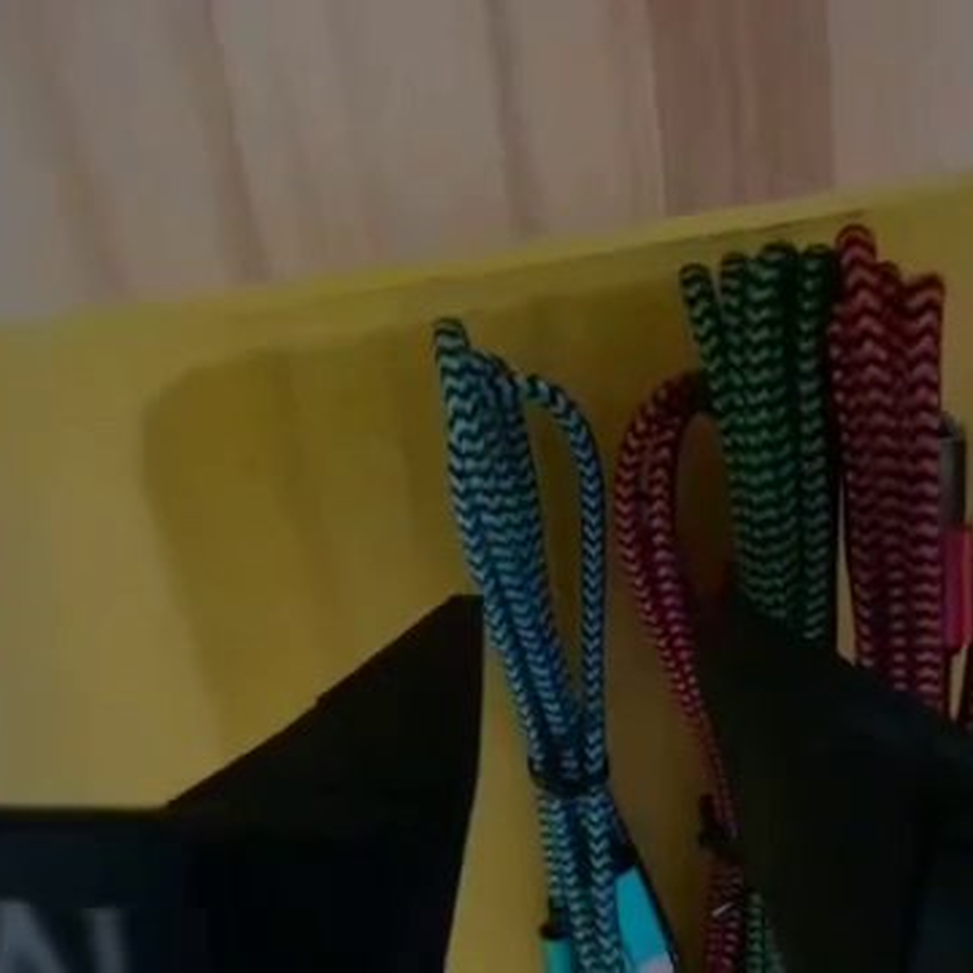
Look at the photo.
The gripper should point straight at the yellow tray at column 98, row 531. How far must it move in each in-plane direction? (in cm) left 7.4 cm, then up 0.7 cm
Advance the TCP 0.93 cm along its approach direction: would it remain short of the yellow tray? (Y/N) Y
